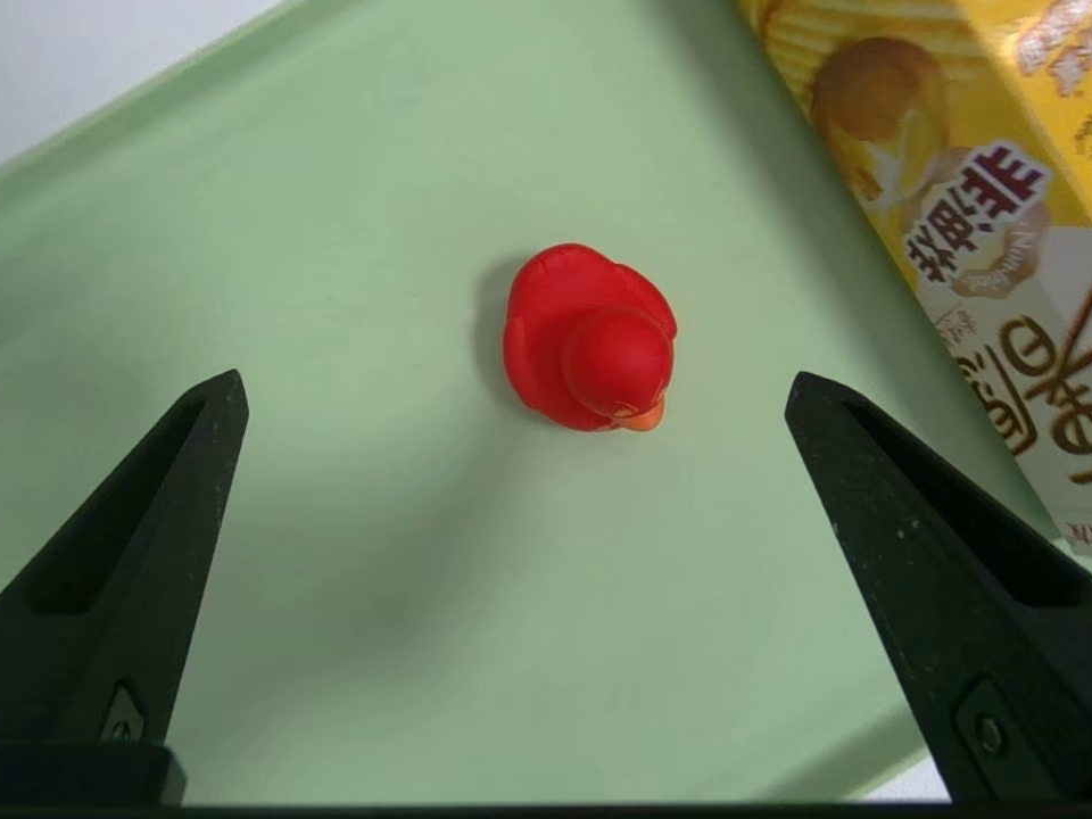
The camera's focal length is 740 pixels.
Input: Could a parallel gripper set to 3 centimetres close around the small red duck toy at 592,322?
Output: no
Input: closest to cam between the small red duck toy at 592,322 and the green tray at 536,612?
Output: the small red duck toy
